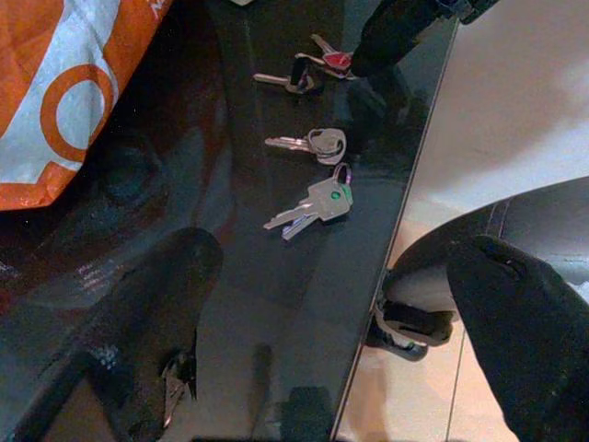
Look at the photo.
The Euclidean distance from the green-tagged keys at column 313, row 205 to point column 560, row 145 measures 65 cm.
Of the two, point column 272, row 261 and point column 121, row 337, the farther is point column 272, row 261.
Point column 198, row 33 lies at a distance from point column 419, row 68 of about 18 cm.
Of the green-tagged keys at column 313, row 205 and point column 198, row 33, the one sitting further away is point column 198, row 33.
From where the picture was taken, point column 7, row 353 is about 21 cm away.
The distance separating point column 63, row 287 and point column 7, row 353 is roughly 4 cm.
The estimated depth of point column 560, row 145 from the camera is 66 cm.
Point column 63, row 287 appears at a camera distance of 22 cm.
